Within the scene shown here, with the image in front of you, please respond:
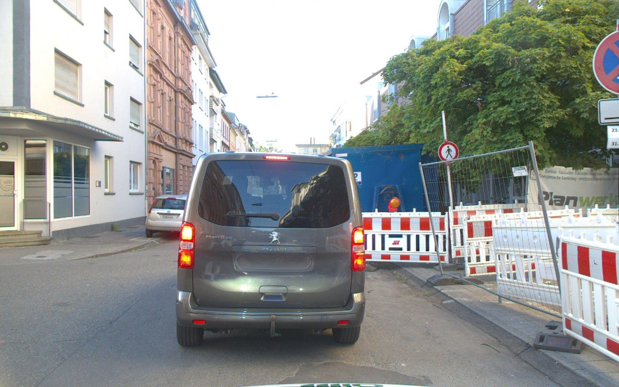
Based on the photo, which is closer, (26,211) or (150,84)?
(26,211)

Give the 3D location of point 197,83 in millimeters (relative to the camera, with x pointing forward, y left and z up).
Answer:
(42348, 9509, 8328)

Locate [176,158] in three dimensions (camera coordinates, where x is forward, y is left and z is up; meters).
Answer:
(33.58, 8.89, 1.97)

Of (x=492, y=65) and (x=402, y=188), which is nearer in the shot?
(x=492, y=65)

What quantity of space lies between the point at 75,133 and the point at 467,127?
12857mm

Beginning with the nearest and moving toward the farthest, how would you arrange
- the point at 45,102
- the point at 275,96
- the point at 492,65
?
the point at 492,65 < the point at 45,102 < the point at 275,96

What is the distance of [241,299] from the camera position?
4.61 meters

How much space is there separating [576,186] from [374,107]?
44337 millimetres

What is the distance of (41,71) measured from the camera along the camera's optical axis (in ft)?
48.9

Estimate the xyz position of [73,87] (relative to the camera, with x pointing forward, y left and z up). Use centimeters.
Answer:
(1759, 816, 331)

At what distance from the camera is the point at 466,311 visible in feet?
22.6

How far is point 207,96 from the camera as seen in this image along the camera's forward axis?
159ft

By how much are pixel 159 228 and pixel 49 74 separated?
5.68 metres

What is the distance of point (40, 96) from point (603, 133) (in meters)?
14.6

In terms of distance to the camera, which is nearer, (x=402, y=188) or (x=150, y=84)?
(x=402, y=188)

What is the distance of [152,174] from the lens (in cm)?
2703

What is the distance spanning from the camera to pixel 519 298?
724cm

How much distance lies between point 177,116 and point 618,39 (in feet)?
103

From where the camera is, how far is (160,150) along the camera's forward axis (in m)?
28.8

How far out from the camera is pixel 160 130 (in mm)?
27810

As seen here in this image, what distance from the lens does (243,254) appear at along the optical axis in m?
4.72

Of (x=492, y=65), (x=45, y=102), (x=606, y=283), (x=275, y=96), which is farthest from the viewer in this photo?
(x=275, y=96)

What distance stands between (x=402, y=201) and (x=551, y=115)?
3.97 metres
